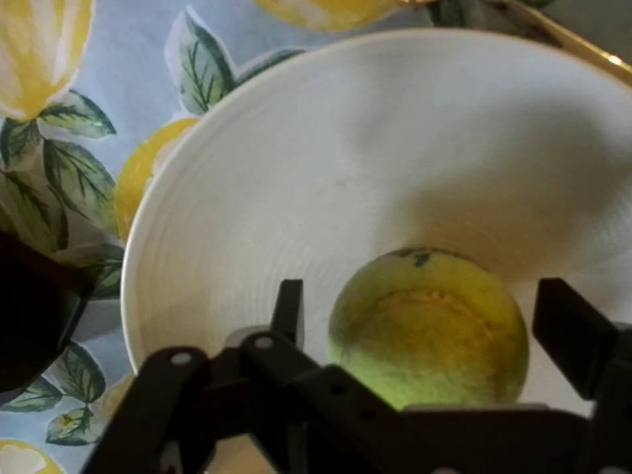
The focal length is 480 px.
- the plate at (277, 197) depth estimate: 17.4 cm.
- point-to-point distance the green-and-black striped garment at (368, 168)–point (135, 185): Not in the image.
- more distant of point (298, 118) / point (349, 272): Point (349, 272).
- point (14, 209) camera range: 20.0 cm.
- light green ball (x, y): (428, 328)
